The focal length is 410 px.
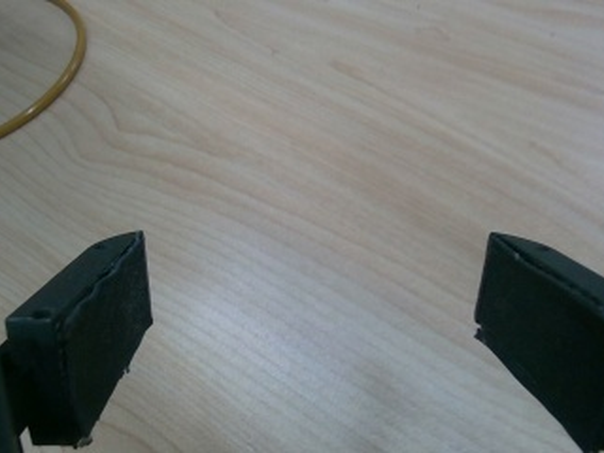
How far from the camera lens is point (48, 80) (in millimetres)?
235

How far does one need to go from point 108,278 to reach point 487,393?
14.6cm

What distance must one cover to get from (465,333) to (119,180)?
174 mm

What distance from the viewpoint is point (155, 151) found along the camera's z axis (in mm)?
210

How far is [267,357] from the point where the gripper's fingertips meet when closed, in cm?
6.9

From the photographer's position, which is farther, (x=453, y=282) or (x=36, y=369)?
(x=453, y=282)

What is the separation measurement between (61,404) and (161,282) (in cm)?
11.7

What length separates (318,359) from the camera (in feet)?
0.533

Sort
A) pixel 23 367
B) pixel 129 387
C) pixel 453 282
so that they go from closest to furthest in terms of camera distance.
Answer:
pixel 23 367 < pixel 129 387 < pixel 453 282

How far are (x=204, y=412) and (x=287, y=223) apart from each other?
3.42 inches

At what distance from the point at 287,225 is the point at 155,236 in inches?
2.42

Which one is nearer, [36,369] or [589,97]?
[36,369]

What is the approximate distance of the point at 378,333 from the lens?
0.552ft

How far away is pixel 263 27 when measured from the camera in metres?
0.260

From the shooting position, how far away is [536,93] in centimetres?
23.5

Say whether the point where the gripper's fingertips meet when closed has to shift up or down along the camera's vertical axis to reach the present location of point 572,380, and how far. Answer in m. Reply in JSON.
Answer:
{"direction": "down", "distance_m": 0.019}

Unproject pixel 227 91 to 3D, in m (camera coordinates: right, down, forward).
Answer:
(-0.043, -0.077, 0.232)

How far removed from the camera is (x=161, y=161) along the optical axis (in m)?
0.207

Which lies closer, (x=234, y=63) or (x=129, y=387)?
(x=129, y=387)

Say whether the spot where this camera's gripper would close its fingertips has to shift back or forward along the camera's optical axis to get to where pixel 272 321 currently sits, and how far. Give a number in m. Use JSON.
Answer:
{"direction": "forward", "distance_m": 0.057}

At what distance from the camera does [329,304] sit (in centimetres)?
17.3

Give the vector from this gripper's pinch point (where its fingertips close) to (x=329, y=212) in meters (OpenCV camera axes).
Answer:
(0.011, -0.013, 0.082)

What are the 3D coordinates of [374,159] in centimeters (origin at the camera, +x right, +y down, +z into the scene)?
(3.6, -3.4, 21.0)

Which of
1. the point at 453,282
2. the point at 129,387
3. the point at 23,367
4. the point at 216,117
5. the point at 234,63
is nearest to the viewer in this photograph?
the point at 23,367

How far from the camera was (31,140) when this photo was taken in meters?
0.212

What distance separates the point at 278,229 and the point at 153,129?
9.2 centimetres

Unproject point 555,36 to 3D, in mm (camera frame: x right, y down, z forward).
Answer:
(154, -116, 258)
